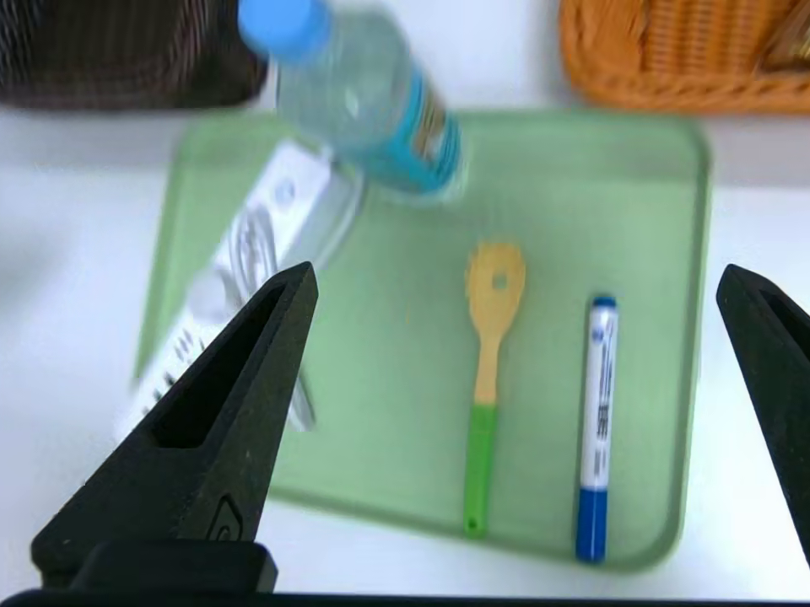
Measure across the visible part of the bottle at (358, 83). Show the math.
Real size ≈ 6.2 cm
Opposite edges: (294, 123), (409, 53)
Apparent size = √((409 − 294)² + (123 − 53)²) = 135 px
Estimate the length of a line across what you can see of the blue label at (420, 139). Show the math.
Real size ≈ 5.2 cm
Opposite edges: (385, 183), (445, 109)
Apparent size = √((445 − 385)² + (183 − 109)²) = 95 px
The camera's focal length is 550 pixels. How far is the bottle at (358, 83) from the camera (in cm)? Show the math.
Distance from the camera = focal length × real size ÷ apparent size = 550 × 6.2 ÷ 135 = 25.3 cm
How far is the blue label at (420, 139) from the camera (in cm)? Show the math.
Distance from the camera = focal length × real size ÷ apparent size = 550 × 5.2 ÷ 95 = 30.1 cm
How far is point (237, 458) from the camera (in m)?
0.08
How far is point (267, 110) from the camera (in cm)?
41.1
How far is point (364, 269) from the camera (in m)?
0.37
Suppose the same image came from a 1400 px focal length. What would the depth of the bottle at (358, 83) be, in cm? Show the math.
Distance from the camera = focal length × real size ÷ apparent size = 1400 × 6.2 ÷ 135 = 64.3 cm
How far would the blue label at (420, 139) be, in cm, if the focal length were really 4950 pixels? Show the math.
Distance from the camera = focal length × real size ÷ apparent size = 4950 × 5.2 ÷ 95 = 270.9 cm
